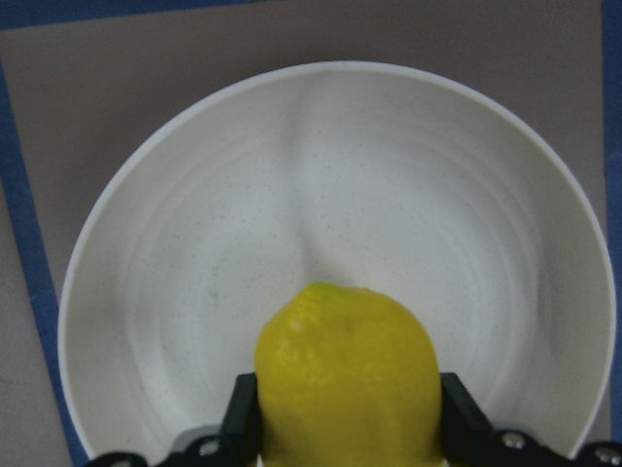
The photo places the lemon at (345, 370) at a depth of 128 mm.
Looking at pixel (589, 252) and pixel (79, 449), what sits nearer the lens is pixel (589, 252).
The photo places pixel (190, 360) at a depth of 179 mm.
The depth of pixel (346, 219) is 174 mm.
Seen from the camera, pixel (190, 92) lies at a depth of 166 mm.
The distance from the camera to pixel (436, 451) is 135 mm.
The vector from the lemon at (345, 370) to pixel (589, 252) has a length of 102 mm.
